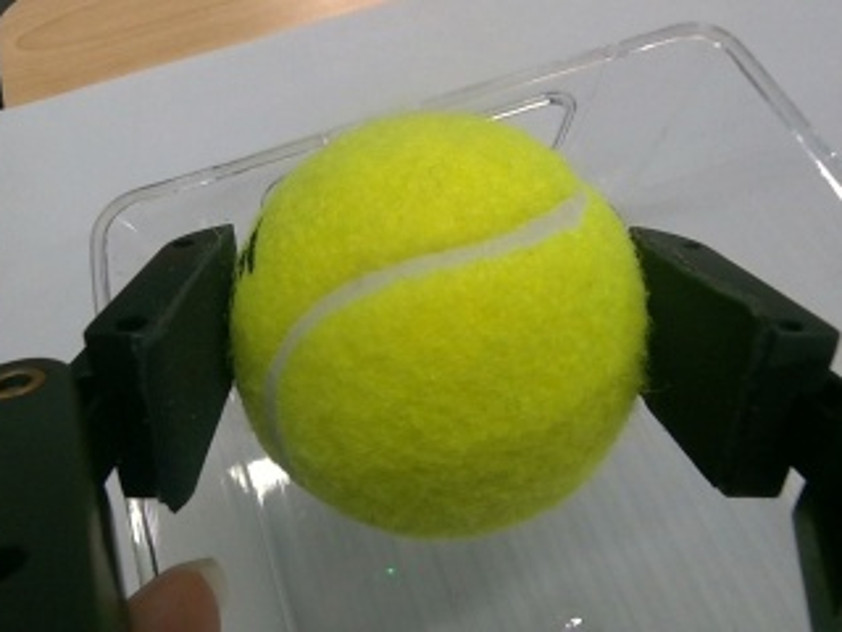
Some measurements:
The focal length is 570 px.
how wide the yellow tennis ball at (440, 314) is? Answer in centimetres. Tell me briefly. Somewhere near 6.7 centimetres.
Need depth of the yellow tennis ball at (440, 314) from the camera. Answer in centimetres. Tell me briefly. Approximately 7.6 centimetres.
